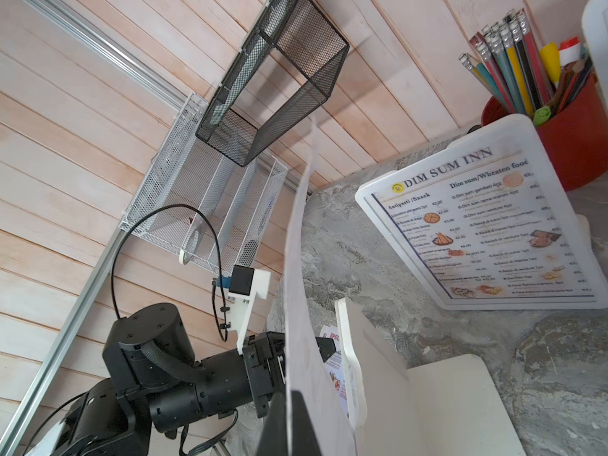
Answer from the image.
Does the Dim Sum Inn menu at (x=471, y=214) appear somewhere other than left of the photo's centre?
Answer:
yes
Which half of the picture (right or left) would you mask so that the Dim Sum Inn menu disappears?
Answer:
right
